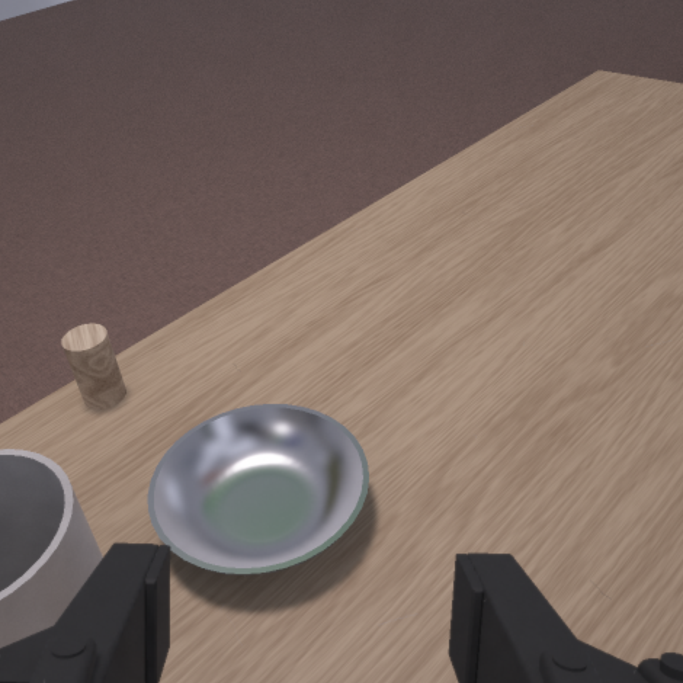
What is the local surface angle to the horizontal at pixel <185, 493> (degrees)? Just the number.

40

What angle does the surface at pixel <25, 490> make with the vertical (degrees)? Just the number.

0

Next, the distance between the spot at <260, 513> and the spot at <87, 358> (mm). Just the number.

144

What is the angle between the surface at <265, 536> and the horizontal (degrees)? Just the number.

0

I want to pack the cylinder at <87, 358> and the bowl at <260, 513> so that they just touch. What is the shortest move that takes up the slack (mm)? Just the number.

80

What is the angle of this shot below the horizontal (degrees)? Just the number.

37

